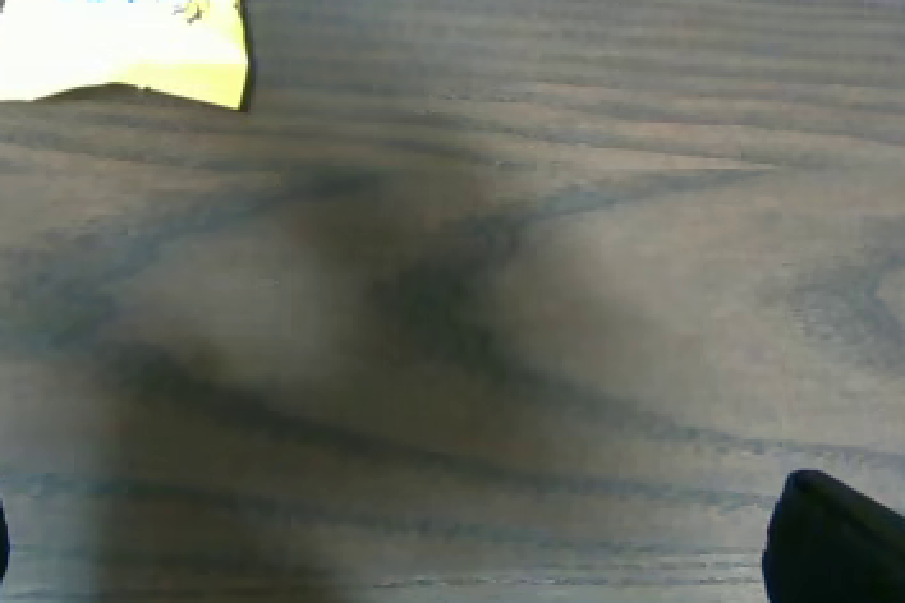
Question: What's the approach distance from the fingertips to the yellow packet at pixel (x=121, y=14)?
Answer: In the pointing direction, the distance still to close between the jaws and the yellow packet at pixel (x=121, y=14) is 137 millimeters.

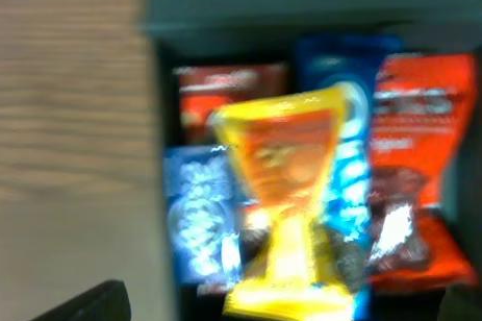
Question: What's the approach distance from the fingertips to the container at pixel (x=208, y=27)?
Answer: In the pointing direction, the distance still to close between the jaws and the container at pixel (x=208, y=27) is 114 millimeters.

